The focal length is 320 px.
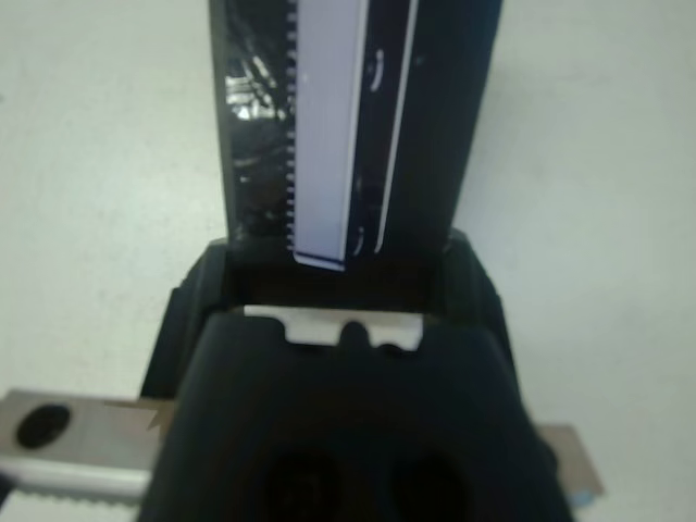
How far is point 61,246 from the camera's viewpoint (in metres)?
0.117

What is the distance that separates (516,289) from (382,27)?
0.311 ft

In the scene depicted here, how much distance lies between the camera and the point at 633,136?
0.118 metres

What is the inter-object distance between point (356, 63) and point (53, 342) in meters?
0.135

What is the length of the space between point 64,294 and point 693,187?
238mm

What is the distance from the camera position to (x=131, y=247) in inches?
4.52

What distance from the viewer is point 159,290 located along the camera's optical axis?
115mm

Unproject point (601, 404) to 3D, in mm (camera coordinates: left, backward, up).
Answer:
(-96, -111, -50)

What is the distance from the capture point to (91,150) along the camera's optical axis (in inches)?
4.61

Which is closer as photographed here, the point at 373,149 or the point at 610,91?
the point at 373,149

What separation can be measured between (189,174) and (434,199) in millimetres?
86

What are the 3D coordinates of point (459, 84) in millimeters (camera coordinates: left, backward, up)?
(-27, -67, 37)

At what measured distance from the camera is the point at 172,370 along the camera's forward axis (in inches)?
2.43

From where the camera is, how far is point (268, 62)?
0.218 feet

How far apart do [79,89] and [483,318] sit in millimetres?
155

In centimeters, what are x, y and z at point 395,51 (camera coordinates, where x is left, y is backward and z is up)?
(-1.3, -6.4, 4.2)

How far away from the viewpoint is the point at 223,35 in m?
0.065

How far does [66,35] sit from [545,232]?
194 mm

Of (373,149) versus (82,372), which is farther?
(82,372)

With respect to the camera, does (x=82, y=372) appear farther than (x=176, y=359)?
Yes

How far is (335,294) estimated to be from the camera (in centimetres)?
9.1
